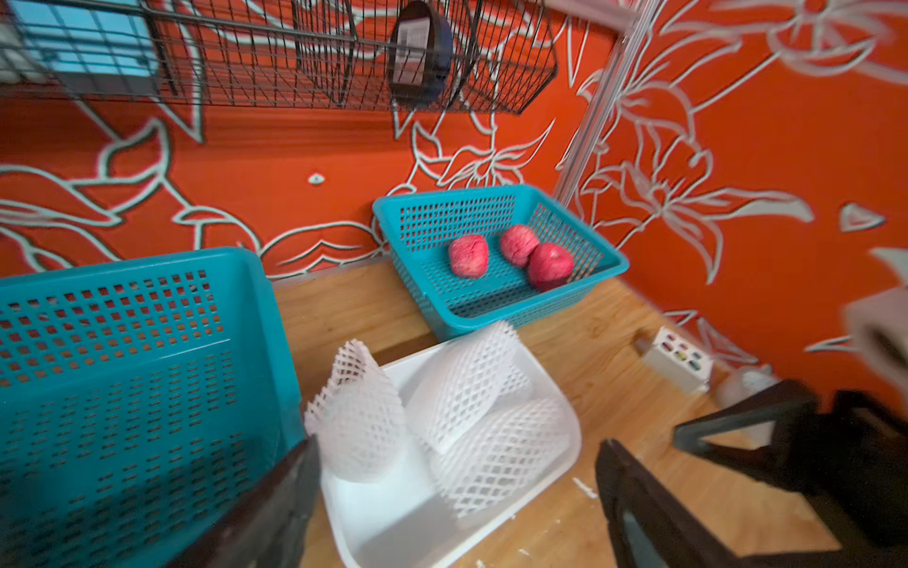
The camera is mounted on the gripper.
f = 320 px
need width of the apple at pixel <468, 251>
~65 millimetres.
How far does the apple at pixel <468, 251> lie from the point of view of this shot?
~518 millimetres.
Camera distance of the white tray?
~284 millimetres.
